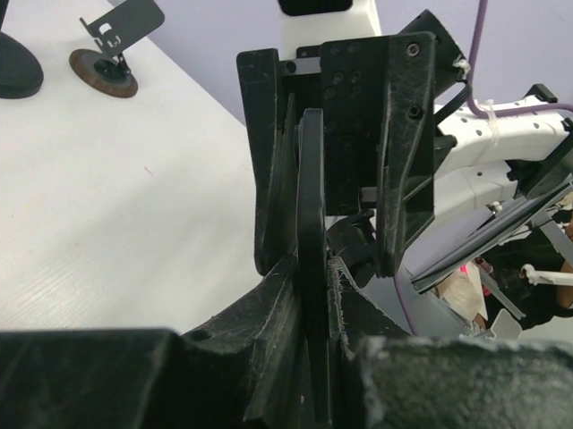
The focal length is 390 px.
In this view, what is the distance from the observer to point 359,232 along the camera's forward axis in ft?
1.676

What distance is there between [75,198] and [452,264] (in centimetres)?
72.9

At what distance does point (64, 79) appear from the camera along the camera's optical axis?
1.811ft

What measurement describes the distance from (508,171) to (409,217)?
33.8cm

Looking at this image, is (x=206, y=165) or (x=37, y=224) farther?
(x=206, y=165)

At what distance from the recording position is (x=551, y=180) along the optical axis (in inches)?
18.00

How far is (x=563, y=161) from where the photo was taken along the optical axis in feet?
1.380

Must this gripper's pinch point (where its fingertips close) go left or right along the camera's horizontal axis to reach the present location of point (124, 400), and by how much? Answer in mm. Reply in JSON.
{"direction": "left", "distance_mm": 24}

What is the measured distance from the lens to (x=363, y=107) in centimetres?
21.8

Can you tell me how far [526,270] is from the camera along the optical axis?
1.333m

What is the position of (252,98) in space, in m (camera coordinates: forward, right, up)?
(0.215, -0.018, 0.063)

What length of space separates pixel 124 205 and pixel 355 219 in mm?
289

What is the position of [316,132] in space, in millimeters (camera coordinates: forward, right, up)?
(133, 11, 28)

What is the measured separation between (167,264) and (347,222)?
232 mm

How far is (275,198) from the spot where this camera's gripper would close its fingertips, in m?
0.051

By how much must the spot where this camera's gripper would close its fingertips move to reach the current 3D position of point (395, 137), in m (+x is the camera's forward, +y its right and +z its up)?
(0.036, 0.041, 0.056)

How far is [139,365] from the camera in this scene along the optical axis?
33 mm

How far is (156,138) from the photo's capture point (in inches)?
23.61

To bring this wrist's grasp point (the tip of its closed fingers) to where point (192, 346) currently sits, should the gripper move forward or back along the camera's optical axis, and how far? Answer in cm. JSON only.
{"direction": "back", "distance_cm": 11.2}

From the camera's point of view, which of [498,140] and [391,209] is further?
[498,140]

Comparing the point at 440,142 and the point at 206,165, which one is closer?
the point at 440,142

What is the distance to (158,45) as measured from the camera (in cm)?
81.4

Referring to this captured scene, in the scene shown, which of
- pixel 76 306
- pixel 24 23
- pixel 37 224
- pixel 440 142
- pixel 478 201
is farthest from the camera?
pixel 24 23

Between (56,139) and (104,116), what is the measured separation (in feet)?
0.302

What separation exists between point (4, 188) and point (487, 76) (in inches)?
30.52

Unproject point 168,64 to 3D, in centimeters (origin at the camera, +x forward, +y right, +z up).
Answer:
(76.0, -21.9, 28.3)

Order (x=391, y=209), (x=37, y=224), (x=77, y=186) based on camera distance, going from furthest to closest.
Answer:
(x=77, y=186), (x=37, y=224), (x=391, y=209)
